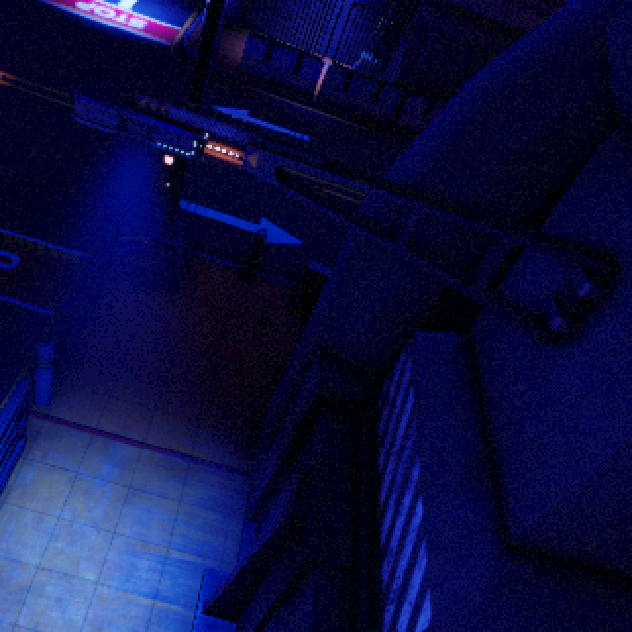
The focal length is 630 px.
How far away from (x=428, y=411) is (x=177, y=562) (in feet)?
13.4

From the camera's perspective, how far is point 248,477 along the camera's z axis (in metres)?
8.79

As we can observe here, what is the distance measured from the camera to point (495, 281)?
6675 mm

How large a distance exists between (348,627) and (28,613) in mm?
3815

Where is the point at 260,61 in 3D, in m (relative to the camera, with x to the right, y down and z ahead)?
(-1.89, -7.80, 20.54)

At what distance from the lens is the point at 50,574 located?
671 centimetres

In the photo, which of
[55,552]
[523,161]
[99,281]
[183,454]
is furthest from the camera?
[99,281]

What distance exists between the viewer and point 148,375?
31.4ft

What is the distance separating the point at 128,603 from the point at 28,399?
2.83 metres

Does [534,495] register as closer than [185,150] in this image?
No

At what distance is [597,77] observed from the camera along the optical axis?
17.3ft

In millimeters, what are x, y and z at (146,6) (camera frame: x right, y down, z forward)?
(-6085, -10678, 22776)

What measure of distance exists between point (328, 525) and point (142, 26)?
20260 millimetres

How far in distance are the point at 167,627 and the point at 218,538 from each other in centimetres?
136

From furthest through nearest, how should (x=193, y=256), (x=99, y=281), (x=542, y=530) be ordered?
1. (x=193, y=256)
2. (x=99, y=281)
3. (x=542, y=530)

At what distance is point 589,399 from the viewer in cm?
374

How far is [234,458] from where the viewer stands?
8.97 meters

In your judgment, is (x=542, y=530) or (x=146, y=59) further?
(x=146, y=59)

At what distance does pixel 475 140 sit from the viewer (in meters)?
5.73

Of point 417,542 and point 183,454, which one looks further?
point 183,454

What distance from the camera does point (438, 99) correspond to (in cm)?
2114

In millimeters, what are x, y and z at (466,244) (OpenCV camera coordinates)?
(1331, -613, 6060)

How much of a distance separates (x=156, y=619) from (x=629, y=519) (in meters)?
5.29
